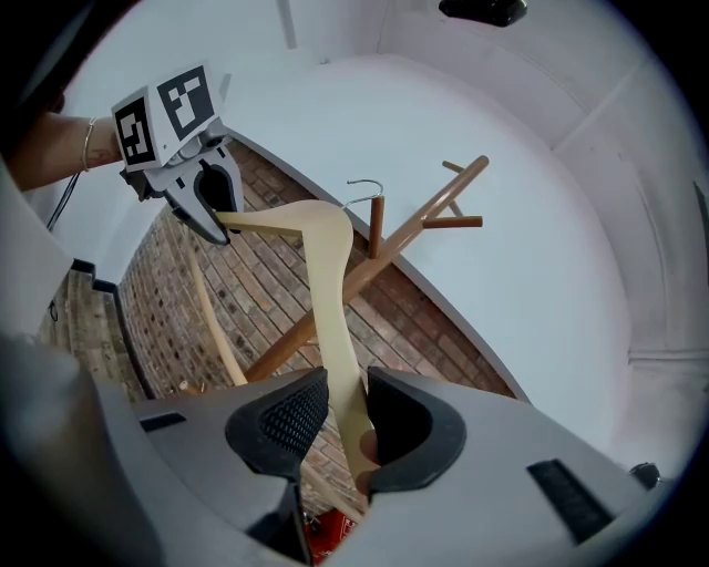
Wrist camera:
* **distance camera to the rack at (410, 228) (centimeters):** 25.6
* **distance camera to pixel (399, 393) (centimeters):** 7.2
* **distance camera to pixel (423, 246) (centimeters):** 43.8
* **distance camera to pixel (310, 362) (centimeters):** 52.2
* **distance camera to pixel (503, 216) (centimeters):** 46.2
